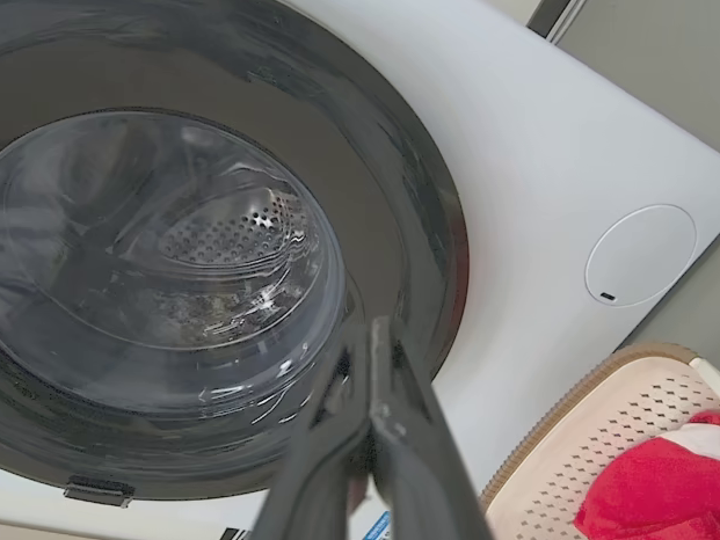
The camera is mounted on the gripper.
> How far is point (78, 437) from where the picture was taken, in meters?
0.532 m
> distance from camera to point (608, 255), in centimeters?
49.2 cm
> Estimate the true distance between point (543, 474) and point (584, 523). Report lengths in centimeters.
5.0 cm
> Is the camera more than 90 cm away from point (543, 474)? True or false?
false
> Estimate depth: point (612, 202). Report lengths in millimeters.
462 mm
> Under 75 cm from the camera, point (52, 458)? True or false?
true
